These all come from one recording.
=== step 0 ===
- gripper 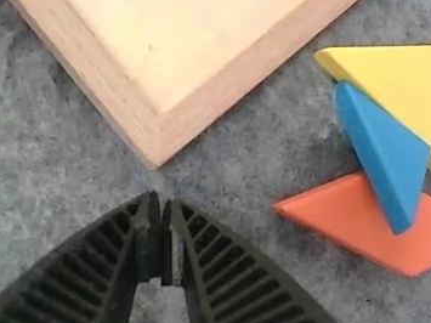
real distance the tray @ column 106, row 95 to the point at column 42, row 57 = 2.1 cm
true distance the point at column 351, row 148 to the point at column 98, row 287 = 9.9 cm
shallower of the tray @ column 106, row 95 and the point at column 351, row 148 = the tray @ column 106, row 95
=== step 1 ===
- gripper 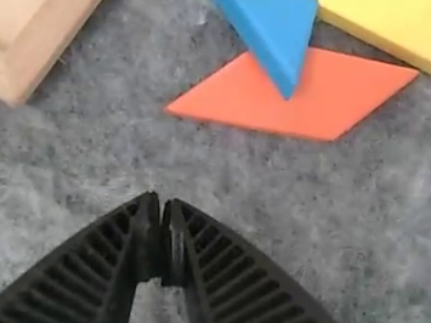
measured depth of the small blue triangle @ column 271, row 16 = 14.4 cm
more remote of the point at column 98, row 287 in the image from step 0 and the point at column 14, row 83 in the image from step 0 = the point at column 14, row 83 in the image from step 0
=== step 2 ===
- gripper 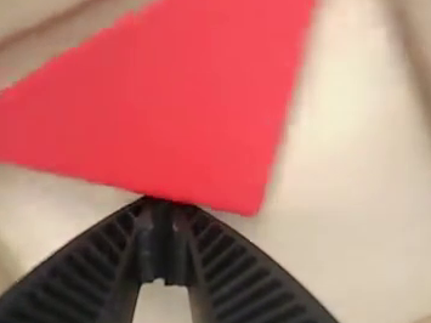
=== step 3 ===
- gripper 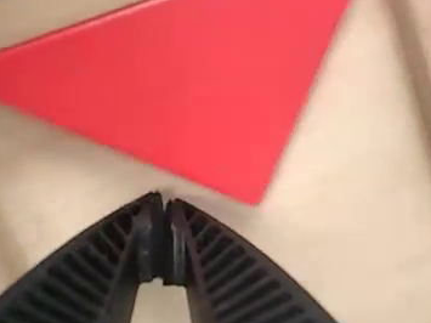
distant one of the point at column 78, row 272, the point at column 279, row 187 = the point at column 279, row 187
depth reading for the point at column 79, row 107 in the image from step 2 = 11.1 cm
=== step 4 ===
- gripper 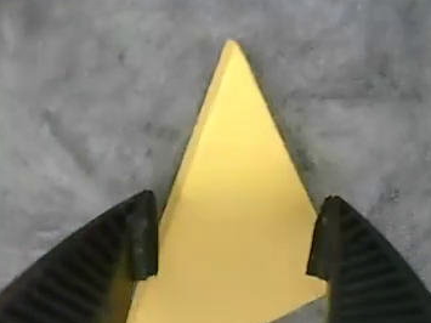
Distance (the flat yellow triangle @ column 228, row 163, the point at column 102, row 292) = 3.9 cm
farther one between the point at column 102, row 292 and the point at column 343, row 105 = the point at column 343, row 105
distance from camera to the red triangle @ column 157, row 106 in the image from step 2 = 11.4 cm
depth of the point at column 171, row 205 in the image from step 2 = 12.4 cm
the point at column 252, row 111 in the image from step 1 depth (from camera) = 15.1 cm
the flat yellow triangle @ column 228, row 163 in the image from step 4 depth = 12.0 cm
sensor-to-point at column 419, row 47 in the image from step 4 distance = 13.0 cm
